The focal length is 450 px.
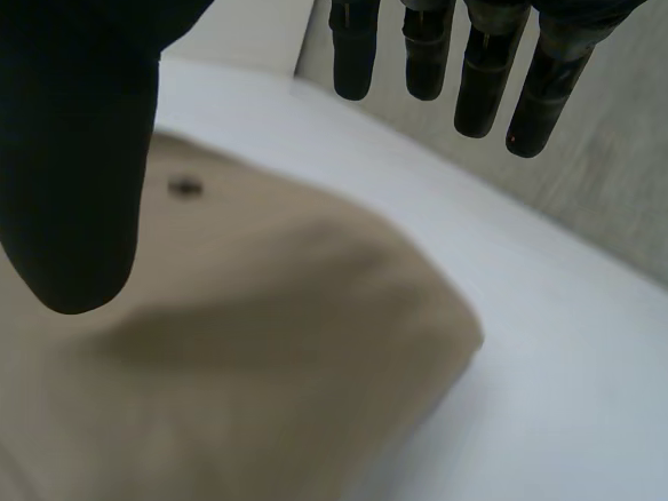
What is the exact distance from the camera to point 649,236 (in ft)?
1.850

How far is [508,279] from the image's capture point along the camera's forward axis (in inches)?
16.27

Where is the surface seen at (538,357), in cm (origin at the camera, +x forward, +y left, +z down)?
(31.4, -14.4, 7.5)

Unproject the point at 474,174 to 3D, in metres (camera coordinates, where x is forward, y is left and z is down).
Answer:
(0.712, -0.221, -0.120)

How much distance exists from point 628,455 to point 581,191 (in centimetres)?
44.2

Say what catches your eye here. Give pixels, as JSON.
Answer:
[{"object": "shorts", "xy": [228, 397]}]

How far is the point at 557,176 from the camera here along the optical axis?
629mm

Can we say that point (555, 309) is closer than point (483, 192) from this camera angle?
Yes

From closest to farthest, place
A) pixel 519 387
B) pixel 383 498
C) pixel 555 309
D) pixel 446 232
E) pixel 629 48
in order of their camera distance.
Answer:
1. pixel 383 498
2. pixel 519 387
3. pixel 555 309
4. pixel 446 232
5. pixel 629 48

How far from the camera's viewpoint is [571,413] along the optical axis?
0.271 metres

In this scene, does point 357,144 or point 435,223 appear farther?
point 357,144

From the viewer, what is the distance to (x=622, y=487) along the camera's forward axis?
0.230 metres

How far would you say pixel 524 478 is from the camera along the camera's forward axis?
8.47 inches

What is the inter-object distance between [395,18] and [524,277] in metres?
0.550

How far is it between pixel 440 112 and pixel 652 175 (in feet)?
1.039

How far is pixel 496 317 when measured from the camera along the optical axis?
0.344m

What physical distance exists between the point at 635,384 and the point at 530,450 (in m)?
0.151

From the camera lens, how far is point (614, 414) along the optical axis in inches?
11.19
